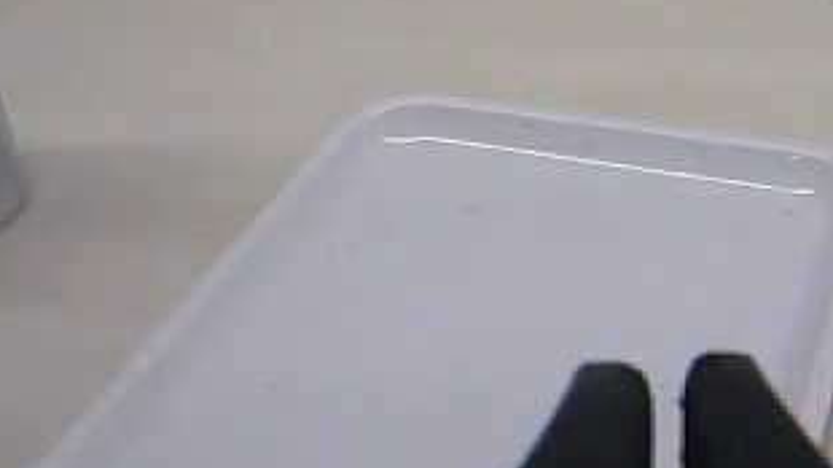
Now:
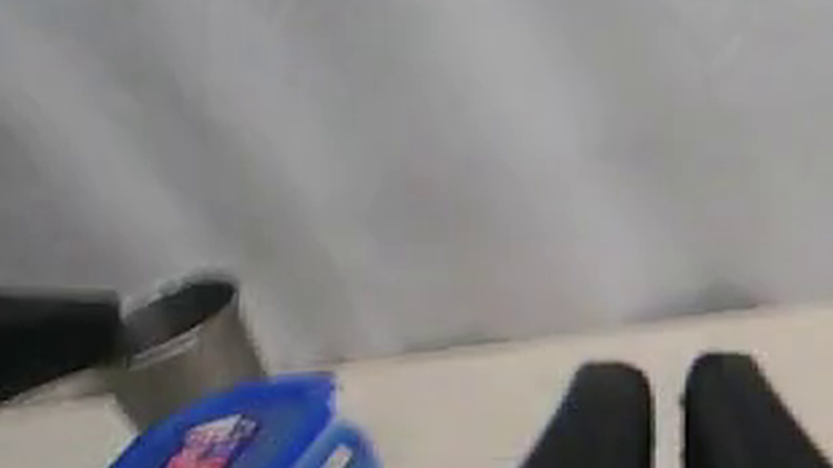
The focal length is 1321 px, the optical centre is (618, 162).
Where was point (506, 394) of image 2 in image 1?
out of view
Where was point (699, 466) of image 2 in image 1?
on the gripper
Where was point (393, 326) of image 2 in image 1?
out of view
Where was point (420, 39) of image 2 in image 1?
out of view
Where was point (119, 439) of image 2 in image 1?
out of view
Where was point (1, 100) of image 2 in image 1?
out of view
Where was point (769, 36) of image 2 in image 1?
out of view
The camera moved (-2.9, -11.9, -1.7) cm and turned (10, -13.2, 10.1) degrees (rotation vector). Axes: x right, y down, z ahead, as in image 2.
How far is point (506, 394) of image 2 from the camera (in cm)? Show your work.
Match in image 1: out of view, so can't triangulate
Depth by eye ≈ 76.0 cm
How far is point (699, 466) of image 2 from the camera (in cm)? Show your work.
Match in image 1: it moves with the camera, so can't triangulate
Depth by eye ≈ 9.8 cm
